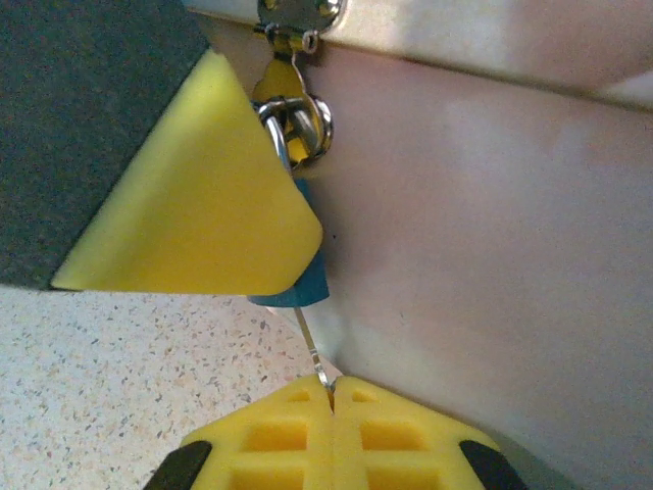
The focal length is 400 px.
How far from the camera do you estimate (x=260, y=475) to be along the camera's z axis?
0.197 ft

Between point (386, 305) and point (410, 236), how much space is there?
0.64 inches

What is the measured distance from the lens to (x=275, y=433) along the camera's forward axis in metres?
0.073

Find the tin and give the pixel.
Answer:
(490, 204)

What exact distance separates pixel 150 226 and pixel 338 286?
1.80 inches

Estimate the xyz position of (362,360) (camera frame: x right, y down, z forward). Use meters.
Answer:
(0.008, 0.025, 0.088)

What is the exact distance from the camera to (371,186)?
6.9 centimetres

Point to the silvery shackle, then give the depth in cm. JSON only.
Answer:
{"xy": [306, 117], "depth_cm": 7.0}

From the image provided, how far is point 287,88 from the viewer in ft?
0.241

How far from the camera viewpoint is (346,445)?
0.207 ft

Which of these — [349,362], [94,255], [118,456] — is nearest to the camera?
[94,255]

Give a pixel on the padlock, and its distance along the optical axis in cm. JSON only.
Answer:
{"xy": [304, 288], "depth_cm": 7.9}

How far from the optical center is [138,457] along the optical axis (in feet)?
0.579

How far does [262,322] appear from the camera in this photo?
21.1 cm

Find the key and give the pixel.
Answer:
(310, 342)

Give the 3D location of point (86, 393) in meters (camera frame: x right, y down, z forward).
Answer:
(-0.123, 0.073, 0.201)

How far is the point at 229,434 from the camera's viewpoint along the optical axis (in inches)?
2.62

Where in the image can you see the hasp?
[296,12]

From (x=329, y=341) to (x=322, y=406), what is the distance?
0.072 feet

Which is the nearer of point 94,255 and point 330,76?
point 94,255

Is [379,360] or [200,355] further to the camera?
[200,355]
